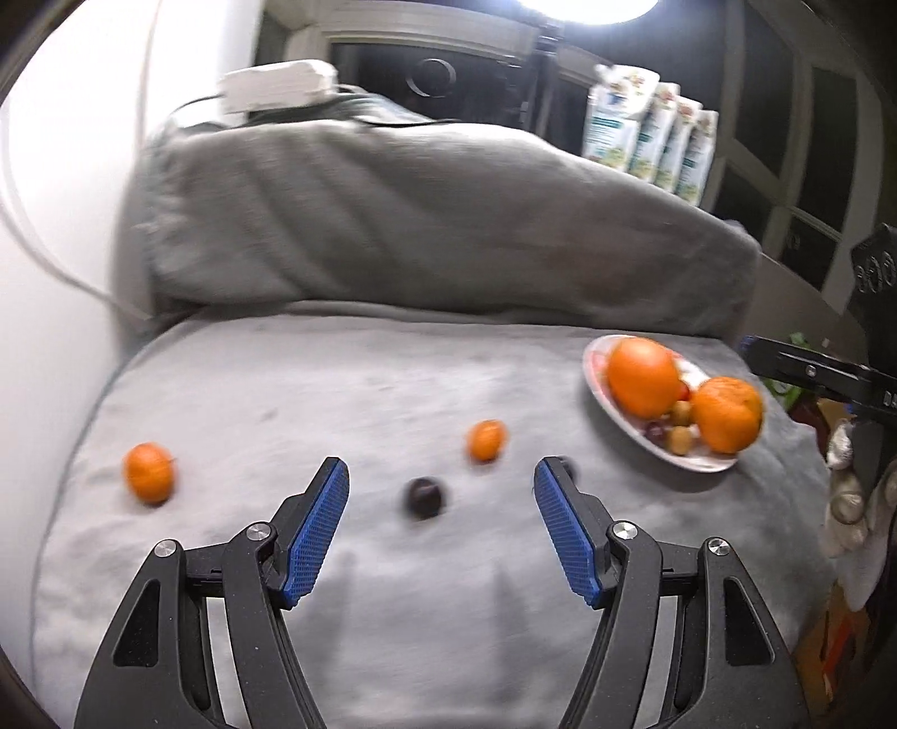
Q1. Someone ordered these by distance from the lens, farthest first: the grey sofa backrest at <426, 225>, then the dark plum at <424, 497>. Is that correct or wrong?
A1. correct

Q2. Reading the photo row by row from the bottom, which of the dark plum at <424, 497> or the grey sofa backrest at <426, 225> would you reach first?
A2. the dark plum

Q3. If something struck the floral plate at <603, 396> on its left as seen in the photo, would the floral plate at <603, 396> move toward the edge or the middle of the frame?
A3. the edge

